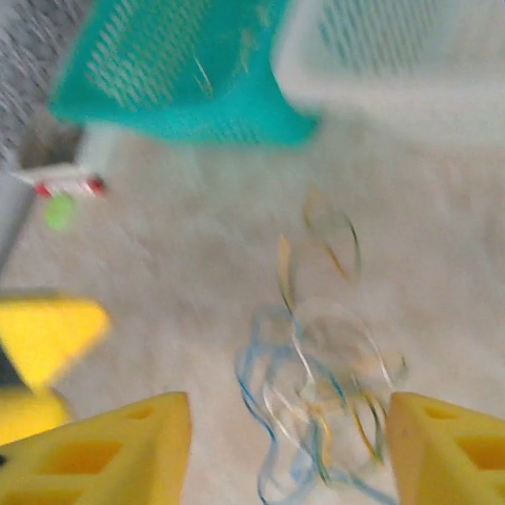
Input: Given the gripper's current pointing direction, how far ahead of the fingertips is the teal basket near (164, 68)?
Output: Roughly 40.5 cm ahead of the tips.
Input: Lateral offset, tool tip to the teal basket near (164, 68)?
Output: For the teal basket near (164, 68): 12.7 cm to the left.
Input: From fingertips to the white basket near (475, 73), what's the distance?
Output: About 13.3 cm from the white basket near (475, 73).
Input: In the wrist camera image, does the gripper need to move up or down to point straight at the teal basket near (164, 68)?
Output: Up, in its own frame.
